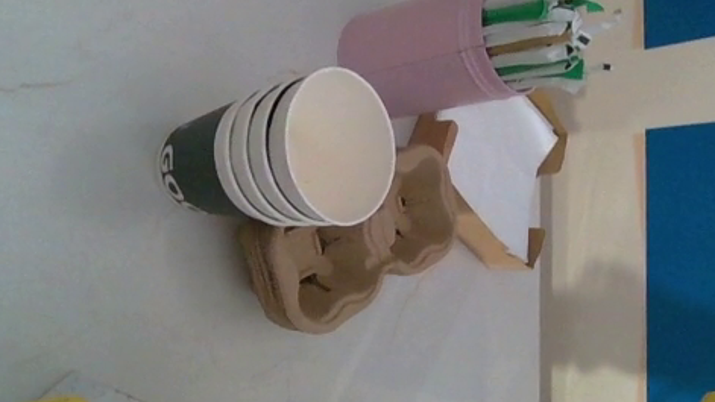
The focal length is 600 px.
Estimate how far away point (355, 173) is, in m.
0.345
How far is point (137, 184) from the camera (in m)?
0.407
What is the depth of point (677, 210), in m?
0.774
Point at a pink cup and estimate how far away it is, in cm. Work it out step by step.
Position in the image: (418, 50)
Edge pixels: (410, 1), (435, 112)
Apparent size = √((435 − 410)² + (112 − 1)²) = 114 px
True size ≈ 9.8 cm
Depth = focal length × true size / apparent size = 600 × 9.8 / 114 = 51.6 cm
